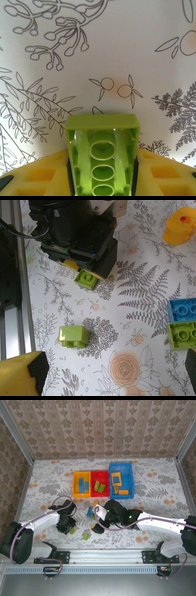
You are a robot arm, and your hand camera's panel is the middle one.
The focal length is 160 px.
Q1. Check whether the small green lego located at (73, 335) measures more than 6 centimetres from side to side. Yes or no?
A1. No.

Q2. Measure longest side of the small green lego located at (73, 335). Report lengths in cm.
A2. I make the small green lego located at (73, 335) about 4.2 centimetres.

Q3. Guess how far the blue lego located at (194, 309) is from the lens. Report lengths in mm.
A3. Its depth is about 214 millimetres.

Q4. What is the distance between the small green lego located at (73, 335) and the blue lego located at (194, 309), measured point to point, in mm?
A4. My estimate is 161 millimetres.

